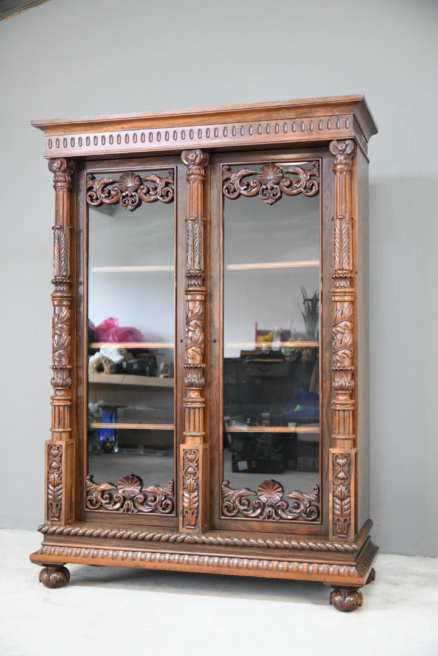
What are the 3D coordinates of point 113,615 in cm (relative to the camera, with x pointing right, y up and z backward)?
(-40, -108, -271)

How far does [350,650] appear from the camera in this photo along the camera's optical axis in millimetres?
2369

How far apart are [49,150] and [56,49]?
131 cm

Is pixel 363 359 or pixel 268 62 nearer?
pixel 363 359

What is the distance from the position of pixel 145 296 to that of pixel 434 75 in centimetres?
184

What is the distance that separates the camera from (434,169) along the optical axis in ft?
11.8

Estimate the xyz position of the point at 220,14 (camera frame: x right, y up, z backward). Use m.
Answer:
(0.01, 1.71, -3.93)

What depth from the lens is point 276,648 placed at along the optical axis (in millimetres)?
2395

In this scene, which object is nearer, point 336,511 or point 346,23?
point 336,511

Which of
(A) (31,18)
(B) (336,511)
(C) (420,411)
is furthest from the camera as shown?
(A) (31,18)

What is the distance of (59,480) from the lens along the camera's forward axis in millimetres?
3119

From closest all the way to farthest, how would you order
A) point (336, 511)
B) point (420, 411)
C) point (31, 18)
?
point (336, 511) < point (420, 411) < point (31, 18)

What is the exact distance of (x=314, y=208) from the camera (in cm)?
301

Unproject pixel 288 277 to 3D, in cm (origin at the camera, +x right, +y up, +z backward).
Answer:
(30, 21, -304)

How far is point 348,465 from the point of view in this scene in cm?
286

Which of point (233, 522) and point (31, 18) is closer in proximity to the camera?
point (233, 522)

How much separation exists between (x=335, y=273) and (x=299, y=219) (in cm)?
29

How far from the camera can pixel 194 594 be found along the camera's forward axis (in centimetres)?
297

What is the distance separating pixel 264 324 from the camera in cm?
307

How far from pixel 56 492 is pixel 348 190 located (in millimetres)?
1778

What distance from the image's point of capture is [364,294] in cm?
326

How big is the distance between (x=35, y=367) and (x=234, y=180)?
5.72 feet

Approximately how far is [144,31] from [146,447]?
7.80ft
